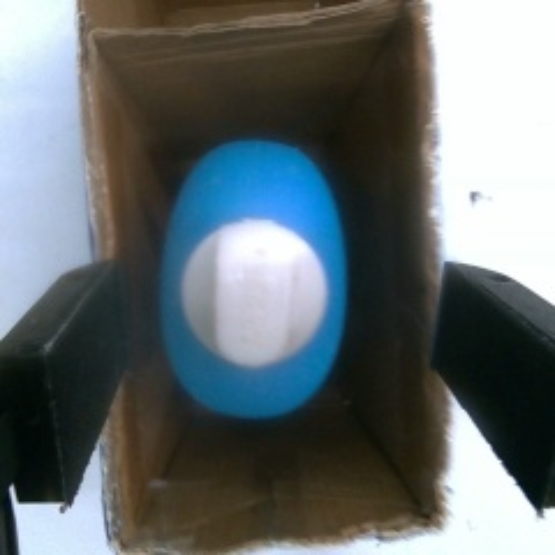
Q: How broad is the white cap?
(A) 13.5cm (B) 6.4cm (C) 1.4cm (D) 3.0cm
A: D
